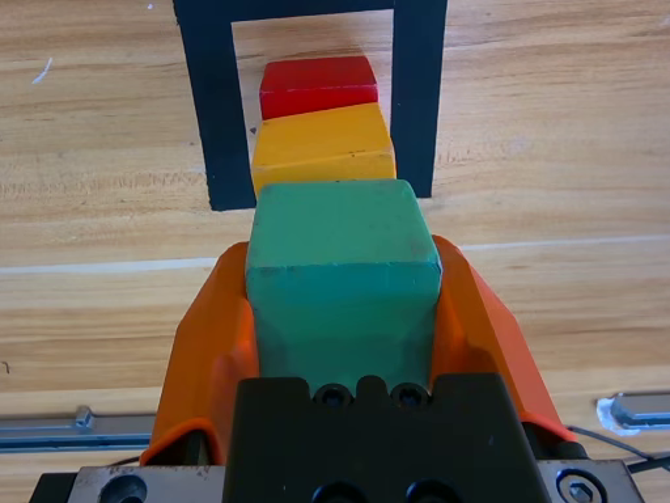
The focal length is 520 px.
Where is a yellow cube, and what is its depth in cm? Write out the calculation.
Pixel: (323, 146)
Endpoints: (252, 160), (389, 138)
Apparent size = sqrt((389 - 252)**2 + (160 - 138)**2) = 139 px
Actual size ~ 4.0 cm
Distance from the camera = focal length * actual size / apparent size = 520 * 4.0 / 139 = 15.0 cm
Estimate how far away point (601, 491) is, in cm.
7.4
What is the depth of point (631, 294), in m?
0.27
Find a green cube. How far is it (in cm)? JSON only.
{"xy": [339, 261], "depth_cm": 10.9}
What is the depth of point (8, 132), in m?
0.22
